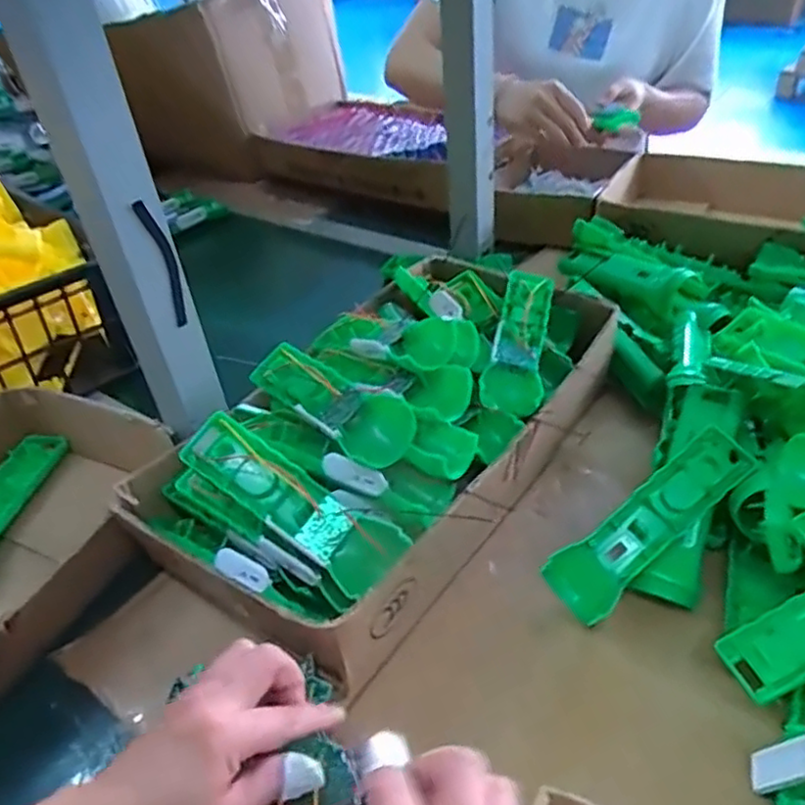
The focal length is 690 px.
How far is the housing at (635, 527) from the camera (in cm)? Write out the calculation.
Edges: (729, 436), (562, 602)
Real size ≈ 16.6 cm
Apparent size = sqrt((729 - 562)^2 + (602 - 436)^2) = 235 px
Depth = focal length * real size / apparent size = 690 * 16.6 / 235 = 48.7 cm
